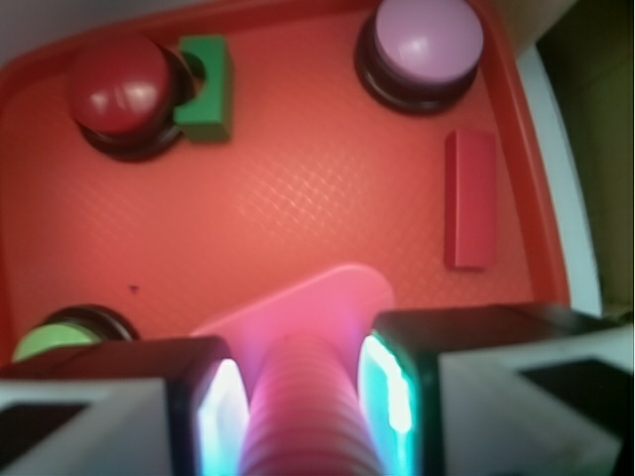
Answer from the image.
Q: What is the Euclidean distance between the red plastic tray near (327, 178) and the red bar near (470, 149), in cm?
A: About 9.7 centimetres
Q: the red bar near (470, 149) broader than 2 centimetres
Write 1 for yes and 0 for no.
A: 1
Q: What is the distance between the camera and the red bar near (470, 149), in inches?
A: About 8.4 inches
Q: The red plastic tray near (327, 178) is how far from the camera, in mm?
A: About 226 millimetres
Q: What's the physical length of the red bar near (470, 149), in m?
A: About 0.092 metres
